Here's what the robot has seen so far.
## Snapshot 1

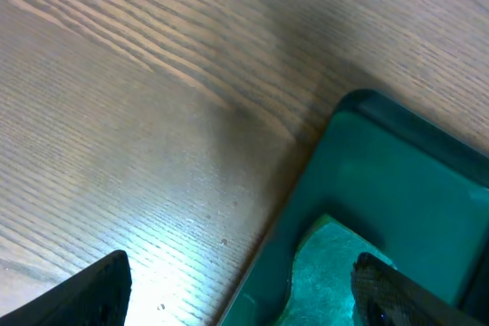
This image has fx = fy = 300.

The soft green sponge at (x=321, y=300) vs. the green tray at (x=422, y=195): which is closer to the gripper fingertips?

The soft green sponge.

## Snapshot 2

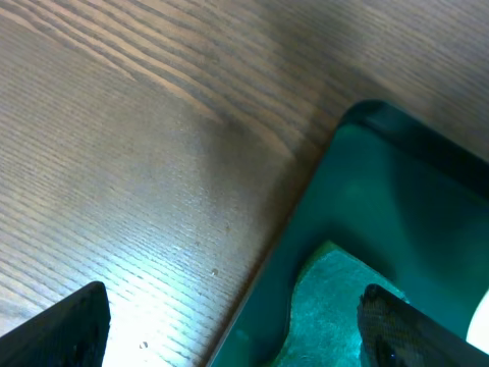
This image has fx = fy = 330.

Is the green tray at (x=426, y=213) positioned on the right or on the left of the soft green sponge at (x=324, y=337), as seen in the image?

Right.

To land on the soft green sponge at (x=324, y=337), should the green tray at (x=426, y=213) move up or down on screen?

Down.

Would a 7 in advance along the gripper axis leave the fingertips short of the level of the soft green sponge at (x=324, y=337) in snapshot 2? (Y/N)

N.

